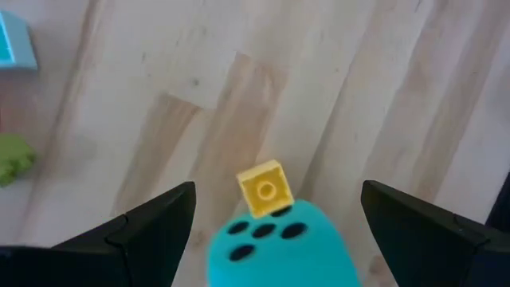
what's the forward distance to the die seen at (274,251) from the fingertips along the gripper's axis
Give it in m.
Approximately 0.019 m.
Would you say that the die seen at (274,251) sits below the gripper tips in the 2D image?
Yes.
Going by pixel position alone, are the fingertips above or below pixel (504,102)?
Below.
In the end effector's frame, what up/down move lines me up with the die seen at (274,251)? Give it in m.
0.050 m down.
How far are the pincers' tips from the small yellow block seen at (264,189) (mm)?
Approximately 76 mm.
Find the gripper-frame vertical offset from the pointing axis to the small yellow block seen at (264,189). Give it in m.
0.037 m down.
